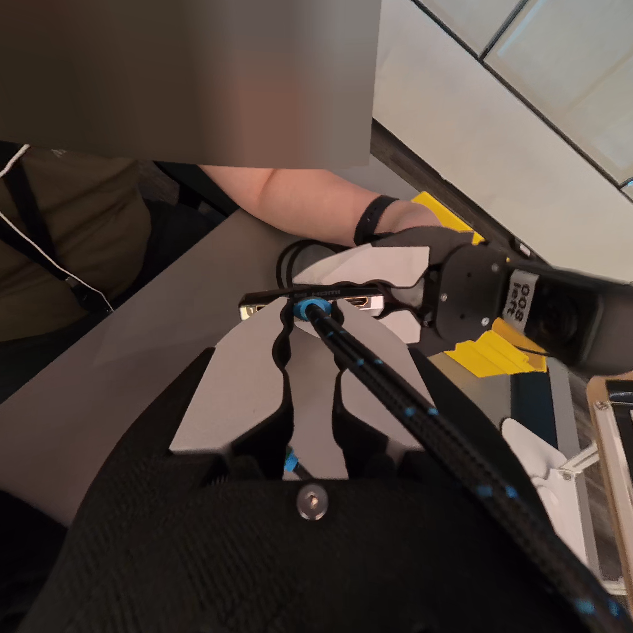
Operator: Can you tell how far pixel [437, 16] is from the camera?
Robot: 1929mm
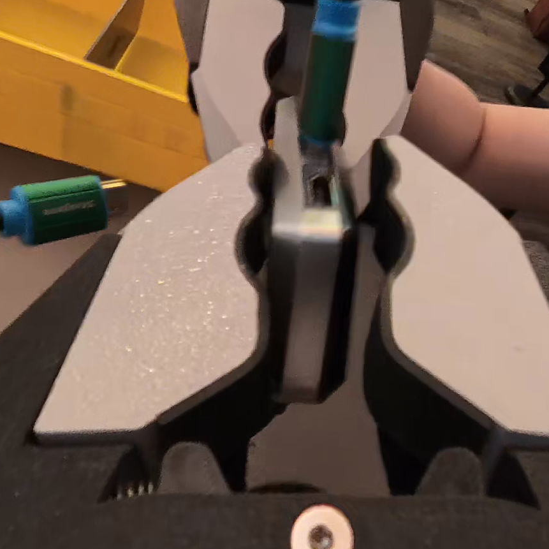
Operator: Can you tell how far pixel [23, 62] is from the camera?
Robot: 304mm
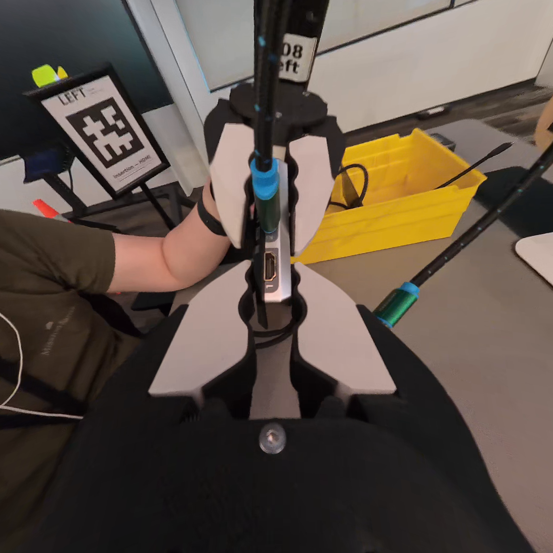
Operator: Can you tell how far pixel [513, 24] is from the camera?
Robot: 2026mm
